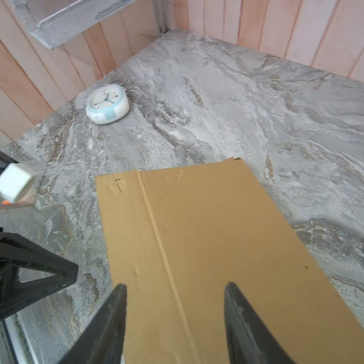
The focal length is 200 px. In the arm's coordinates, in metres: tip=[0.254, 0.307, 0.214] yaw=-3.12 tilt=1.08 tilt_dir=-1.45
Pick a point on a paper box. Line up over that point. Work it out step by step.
Paper box: pixel (212, 252)
Where the gripper would land: (192, 308)
Error right in the image ≈ 0.021 m
Error up in the image ≈ 0.046 m
Image right, in the arm's axes = (cos(yaw), sin(yaw)) = (cos(-3.12), sin(-3.12)) = (-1.000, -0.022)
Image up, in the arm's axes = (-sin(yaw), cos(yaw)) = (0.022, -1.000)
Move = error right × image right + error up × image up = 0.021 × (-1.000, -0.022) + 0.046 × (0.022, -1.000) = (-0.020, -0.046) m
New position = tip + move = (0.254, 0.307) + (-0.020, -0.046) = (0.234, 0.261) m
Distance to move = √((-0.020)² + (-0.046)²) = 0.050 m
Lined up already (within 0.02 m)? 0.050 ≥ 0.02, so no
